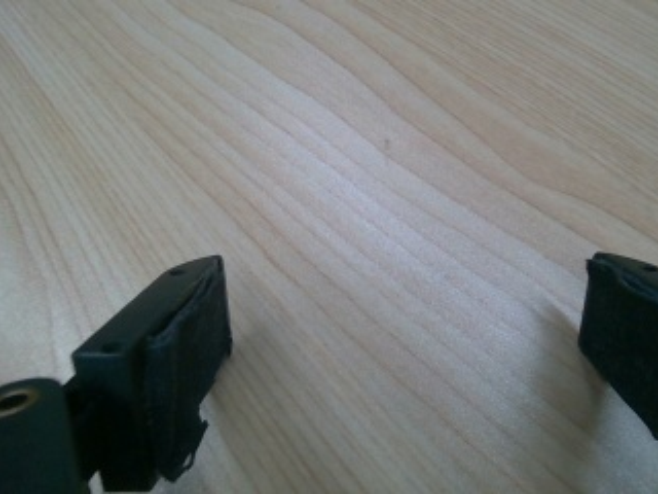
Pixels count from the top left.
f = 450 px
[request] What distance separates the spot at pixel (x=622, y=241) from the camera? I need it in inches. Return JSON.
[reply] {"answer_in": 4.3}
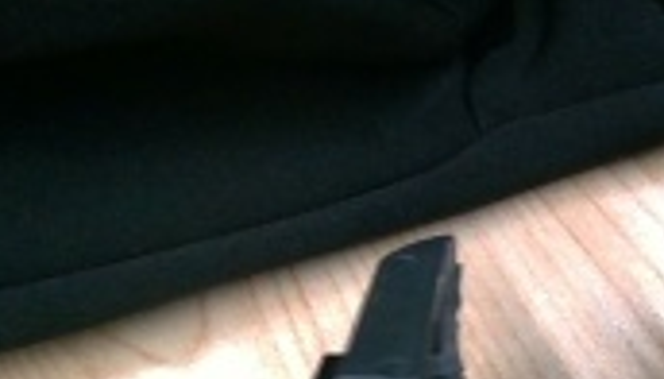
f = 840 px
[request] What distance separates the spot at pixel (x=125, y=334) from the camera? I need it in inches. Return JSON.
[reply] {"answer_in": 5.0}
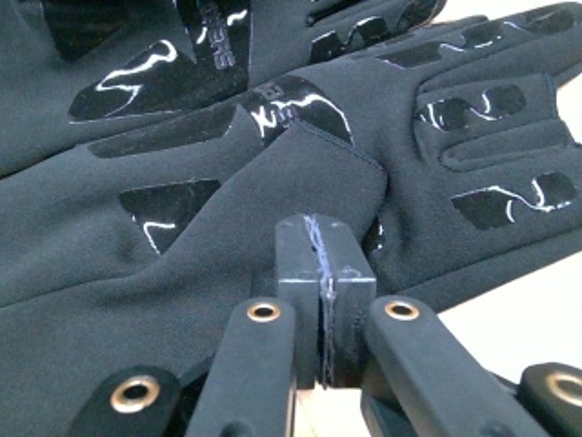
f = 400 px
[request] What distance separates the spot at pixel (x=521, y=228) from the camera? I need it in inches. Return JSON.
[reply] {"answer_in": 4.9}
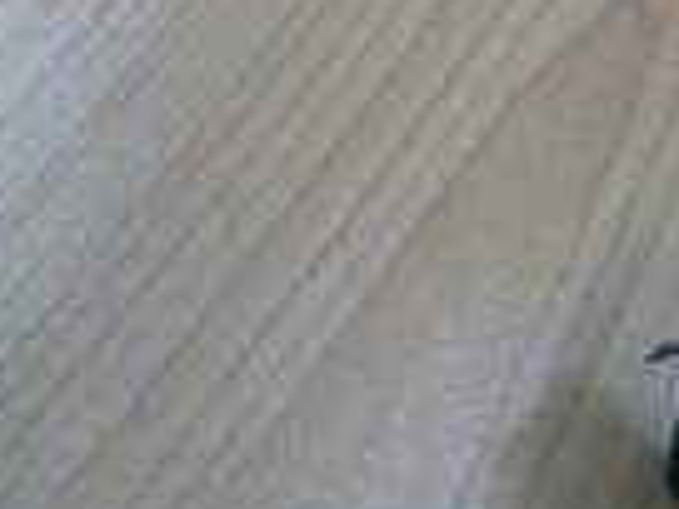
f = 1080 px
[request] What distance separates the spot at pixel (x=566, y=331) from the camera? I need it in inches. Return JSON.
[reply] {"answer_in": 4.3}
